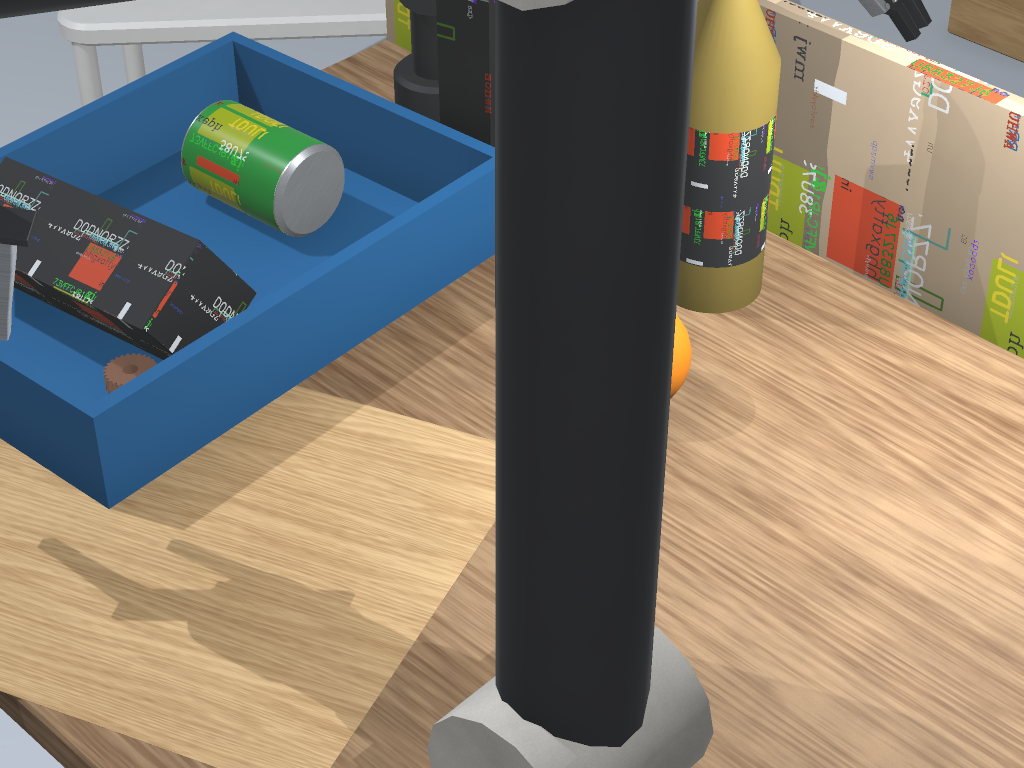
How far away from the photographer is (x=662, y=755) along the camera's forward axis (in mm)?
888

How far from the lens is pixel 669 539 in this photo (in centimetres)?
125.1

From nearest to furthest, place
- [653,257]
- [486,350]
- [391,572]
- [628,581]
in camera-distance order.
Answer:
1. [653,257]
2. [628,581]
3. [391,572]
4. [486,350]

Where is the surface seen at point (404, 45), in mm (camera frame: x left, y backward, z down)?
(95, -1770, -300)

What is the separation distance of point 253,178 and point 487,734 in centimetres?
71.3

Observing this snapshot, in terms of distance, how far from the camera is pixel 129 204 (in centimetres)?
155.2

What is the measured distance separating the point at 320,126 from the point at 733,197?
1.237 ft

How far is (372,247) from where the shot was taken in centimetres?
138.0

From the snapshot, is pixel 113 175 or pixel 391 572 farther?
pixel 113 175

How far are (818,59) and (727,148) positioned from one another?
0.123 meters

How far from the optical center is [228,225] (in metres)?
1.528

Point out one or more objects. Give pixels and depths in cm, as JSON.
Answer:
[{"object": "box", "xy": [118, 266], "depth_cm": 132.5}]

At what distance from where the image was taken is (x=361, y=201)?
5.097ft

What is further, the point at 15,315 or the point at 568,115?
the point at 15,315

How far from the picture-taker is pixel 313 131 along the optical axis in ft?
5.239

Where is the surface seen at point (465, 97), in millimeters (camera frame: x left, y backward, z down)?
(35, -1491, -214)

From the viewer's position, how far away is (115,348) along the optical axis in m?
1.405

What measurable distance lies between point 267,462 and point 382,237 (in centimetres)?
18.4
